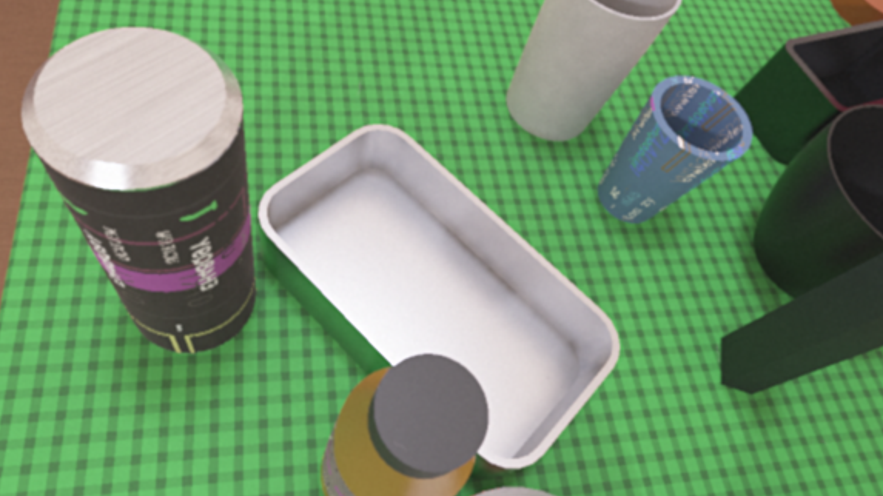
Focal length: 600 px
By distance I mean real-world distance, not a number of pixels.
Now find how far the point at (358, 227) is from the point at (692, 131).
18 centimeters
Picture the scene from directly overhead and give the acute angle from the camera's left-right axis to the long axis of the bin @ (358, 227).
43°
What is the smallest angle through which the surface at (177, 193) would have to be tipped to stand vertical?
0°
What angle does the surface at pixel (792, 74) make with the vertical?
1°
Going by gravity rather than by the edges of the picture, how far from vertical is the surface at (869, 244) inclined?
1°
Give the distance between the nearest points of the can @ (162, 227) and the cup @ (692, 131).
18 centimeters
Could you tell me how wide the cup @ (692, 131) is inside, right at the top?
4 centimeters
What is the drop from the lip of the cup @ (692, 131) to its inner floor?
6 centimeters
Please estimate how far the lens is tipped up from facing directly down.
31°
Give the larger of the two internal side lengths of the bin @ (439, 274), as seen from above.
15 centimeters
